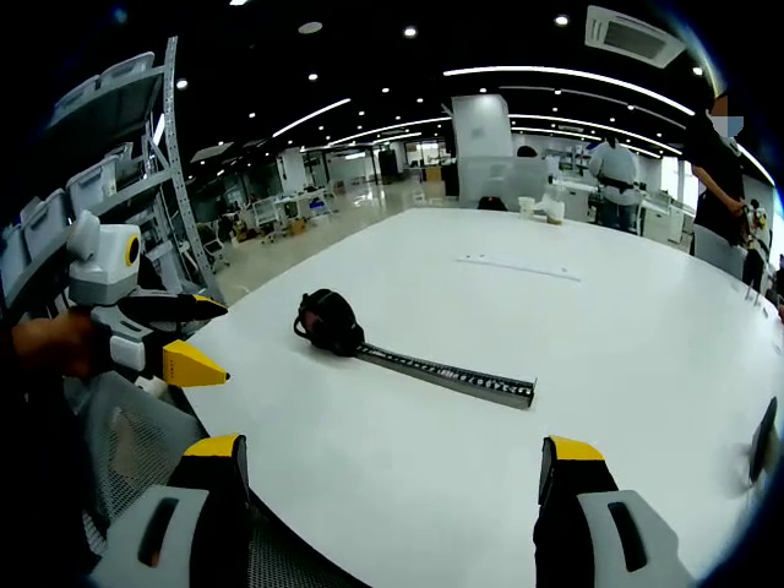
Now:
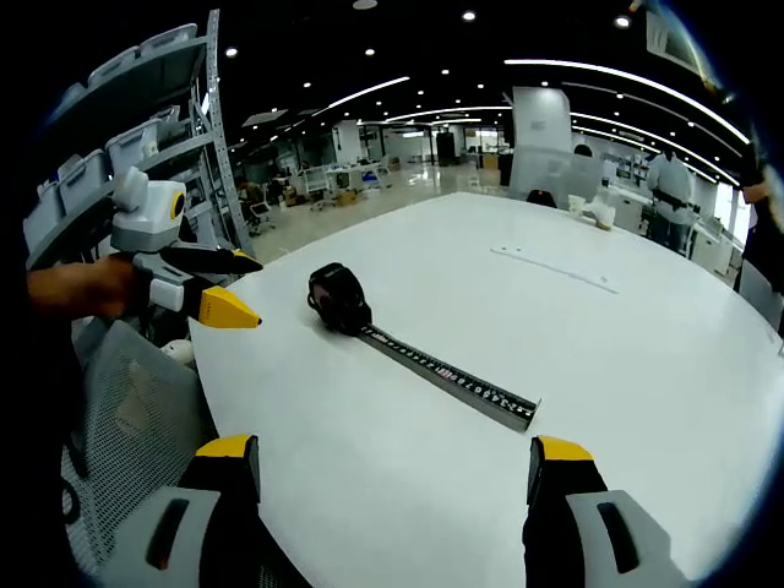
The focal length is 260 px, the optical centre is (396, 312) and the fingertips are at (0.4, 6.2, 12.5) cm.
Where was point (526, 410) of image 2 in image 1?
[526, 390]
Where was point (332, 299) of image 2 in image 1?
[325, 323]
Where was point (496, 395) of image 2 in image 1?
[497, 382]
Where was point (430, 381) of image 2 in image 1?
[433, 383]
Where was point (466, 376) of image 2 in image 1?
[466, 373]
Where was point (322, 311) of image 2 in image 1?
[314, 338]
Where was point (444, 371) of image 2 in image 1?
[445, 372]
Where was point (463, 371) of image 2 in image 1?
[463, 369]
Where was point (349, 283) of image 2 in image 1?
[340, 307]
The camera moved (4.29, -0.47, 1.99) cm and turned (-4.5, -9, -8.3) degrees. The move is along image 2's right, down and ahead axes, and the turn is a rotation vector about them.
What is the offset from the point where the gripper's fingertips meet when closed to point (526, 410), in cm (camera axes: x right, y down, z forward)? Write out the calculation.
Match in image 1: (526, 390)
Lens distortion: noticeable, but triangulation still works here
Corrected for the turn = (526, 390) rotated by (4.5, 9, 8.3) degrees = (565, 396)
Shift in x = 565 - 526 = 39 px
Pixels from centre = 565 - 396 = 169 px
Depth = (focal length * move right - pixels from centre * move ahead) / shift = (260 * 4.29 - 169 * 1.99) / 39 = (1115.4 - 336.31) / 39 = 779.09 / 39 = 20.0 cm
Right of the camera: about 11.6 cm
Down from the camera: about 8.8 cm
From the fingertips = (right, down, depth) - fingertips = (11.6, 8.8, 20.0) - (0.4, 6.2, 12.5) = (11.2, 2.6, 7.5) cm
Between the fingers? no
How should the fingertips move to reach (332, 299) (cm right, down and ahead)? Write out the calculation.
Match in image 1: (325, 323)
Lens distortion: small
Corrected for the turn = (325, 323) rotated by (4.5, 9, 8.3) degrees = (368, 295)
Shift in x = 368 - 332 = 36 px
Pixels from centre = 368 - 396 = -28 px
Depth = (focal length * move right - pixels from centre * move ahead) / shift = (260 * 4.29 - (-28) * 1.99) / 36 = (1115.4 - (-55.72)) / 36 = 1171.12 / 36 = 32.5 cm
Right of the camera = (x - centre x) * depth / focal length = (332 - 396) * 32.5 / 260 = -8.0 cm
Down from the camera = (y - centre y) * depth / focal length = (299 - 312) * 32.5 / 260 = -1.6 cm
From the fingertips = (right, down, depth) - fingertips = (-8.0, -1.6, 32.5) - (0.4, 6.2, 12.5) = (-8.4, -7.8, 20.0) cm
Between the fingers? no
